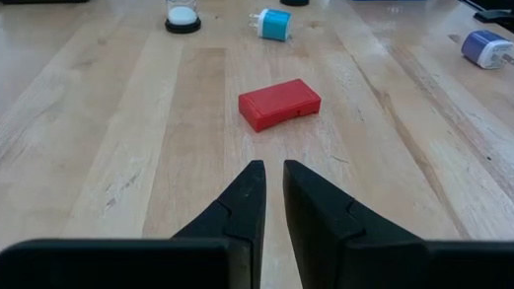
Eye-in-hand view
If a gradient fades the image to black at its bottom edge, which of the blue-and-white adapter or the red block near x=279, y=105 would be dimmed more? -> the red block
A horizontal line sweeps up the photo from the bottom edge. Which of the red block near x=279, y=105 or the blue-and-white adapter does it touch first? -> the red block
